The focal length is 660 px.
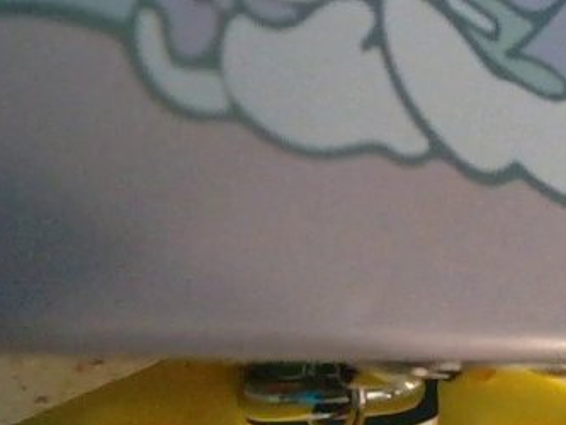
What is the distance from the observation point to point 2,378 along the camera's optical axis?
9.8cm

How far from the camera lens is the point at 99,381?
0.103 meters

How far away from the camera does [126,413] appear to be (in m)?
0.076

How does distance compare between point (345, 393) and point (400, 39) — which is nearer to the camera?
point (400, 39)

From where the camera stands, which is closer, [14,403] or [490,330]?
[490,330]

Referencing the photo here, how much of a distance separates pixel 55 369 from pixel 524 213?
0.253 ft

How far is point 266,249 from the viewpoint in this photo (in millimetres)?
38

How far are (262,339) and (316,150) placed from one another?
11mm

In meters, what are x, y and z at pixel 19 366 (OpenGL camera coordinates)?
(-0.037, -0.021, -0.099)

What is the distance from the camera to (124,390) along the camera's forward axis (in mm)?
80

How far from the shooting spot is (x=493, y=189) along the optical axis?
0.147 feet

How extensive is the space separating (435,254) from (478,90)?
12mm

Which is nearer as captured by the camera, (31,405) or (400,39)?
(400,39)

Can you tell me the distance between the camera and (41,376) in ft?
0.328

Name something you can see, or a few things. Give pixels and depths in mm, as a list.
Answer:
- padlock [330, 395]: 77 mm

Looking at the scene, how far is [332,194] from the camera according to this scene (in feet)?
0.129

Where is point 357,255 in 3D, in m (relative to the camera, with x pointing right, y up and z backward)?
(0.005, -0.003, -0.040)
